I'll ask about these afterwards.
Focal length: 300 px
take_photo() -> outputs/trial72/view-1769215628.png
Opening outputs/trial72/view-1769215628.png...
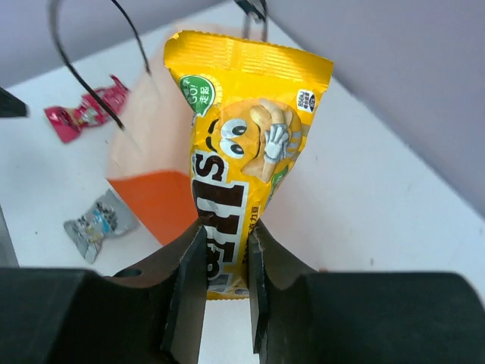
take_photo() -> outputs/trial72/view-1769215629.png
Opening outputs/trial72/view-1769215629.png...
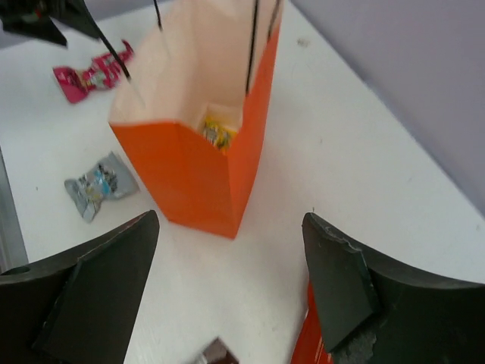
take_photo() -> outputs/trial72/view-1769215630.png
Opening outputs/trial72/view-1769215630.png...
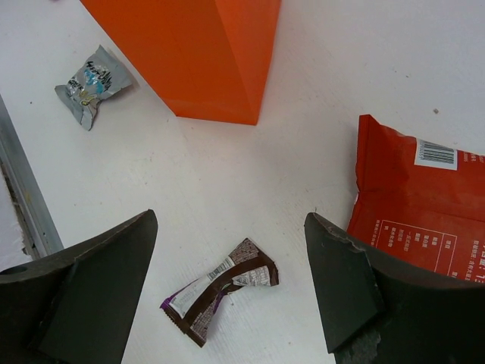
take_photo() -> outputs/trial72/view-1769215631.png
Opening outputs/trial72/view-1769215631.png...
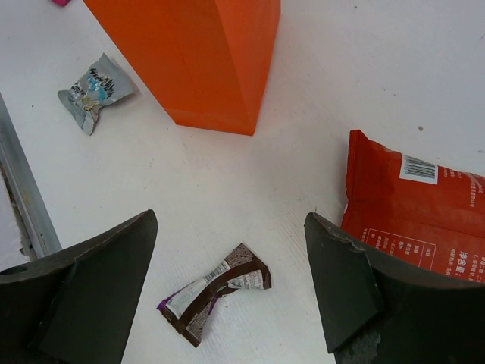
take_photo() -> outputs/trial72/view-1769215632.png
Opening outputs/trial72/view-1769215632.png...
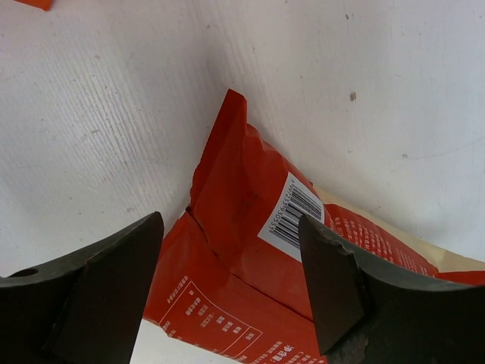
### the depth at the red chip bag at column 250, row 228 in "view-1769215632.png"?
The red chip bag at column 250, row 228 in "view-1769215632.png" is at a depth of 16.9 centimetres.

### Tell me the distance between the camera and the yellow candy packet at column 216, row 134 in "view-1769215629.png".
Along the camera's viewing axis, the yellow candy packet at column 216, row 134 in "view-1769215629.png" is 52.8 centimetres out.

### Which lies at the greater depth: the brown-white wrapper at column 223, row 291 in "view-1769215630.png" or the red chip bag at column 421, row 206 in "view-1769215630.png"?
Comparing the red chip bag at column 421, row 206 in "view-1769215630.png" and the brown-white wrapper at column 223, row 291 in "view-1769215630.png", the more distant object is the brown-white wrapper.

